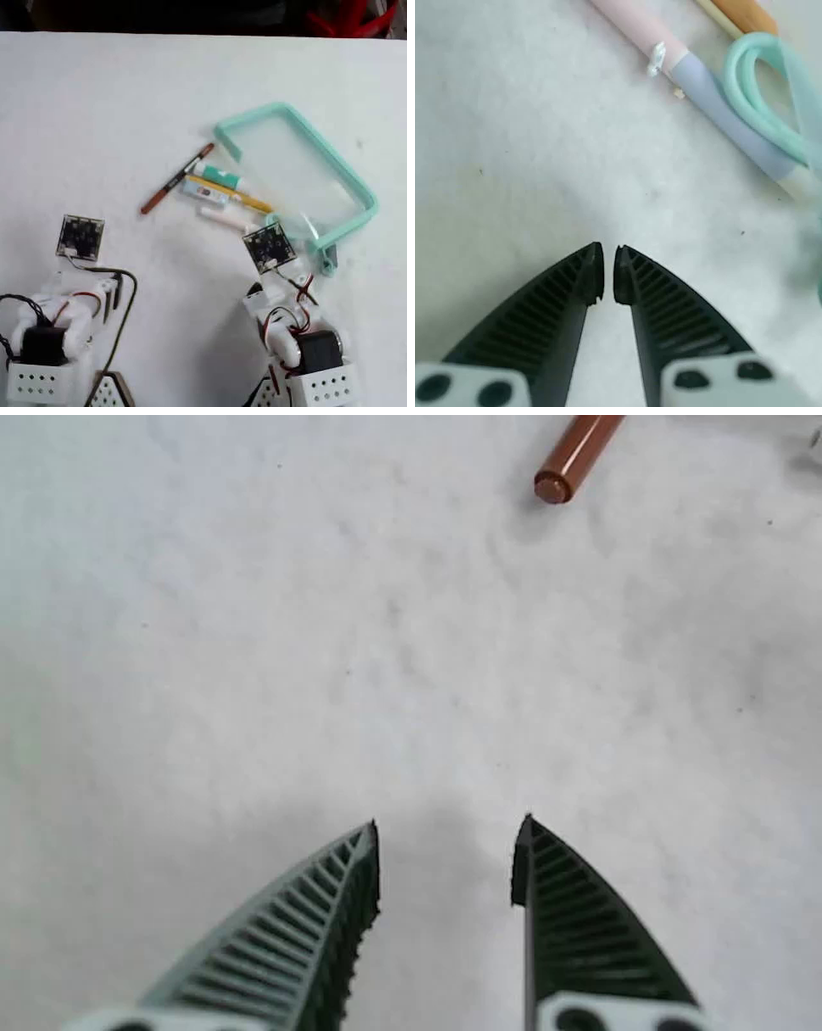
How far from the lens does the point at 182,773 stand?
15.1 centimetres

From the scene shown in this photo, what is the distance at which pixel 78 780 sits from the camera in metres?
0.153

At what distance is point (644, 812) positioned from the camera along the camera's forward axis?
0.143 meters

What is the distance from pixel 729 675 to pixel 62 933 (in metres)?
0.181

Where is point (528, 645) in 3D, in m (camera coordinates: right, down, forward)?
(0.031, -0.021, 0.154)

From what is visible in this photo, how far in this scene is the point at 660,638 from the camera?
0.153m

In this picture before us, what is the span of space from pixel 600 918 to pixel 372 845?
0.045 m

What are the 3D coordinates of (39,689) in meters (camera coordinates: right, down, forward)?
(-0.102, -0.010, 0.159)

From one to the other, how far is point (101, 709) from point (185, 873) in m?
0.051

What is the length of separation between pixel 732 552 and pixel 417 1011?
0.470 feet

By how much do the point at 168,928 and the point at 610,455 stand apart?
0.569 ft

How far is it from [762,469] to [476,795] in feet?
0.401

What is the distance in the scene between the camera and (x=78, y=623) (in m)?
0.163

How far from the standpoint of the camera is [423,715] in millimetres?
152

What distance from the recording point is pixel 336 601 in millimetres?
160

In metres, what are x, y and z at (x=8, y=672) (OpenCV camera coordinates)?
(-0.112, -0.014, 0.161)

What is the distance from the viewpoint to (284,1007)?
0.260ft

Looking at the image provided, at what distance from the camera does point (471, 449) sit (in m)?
0.169
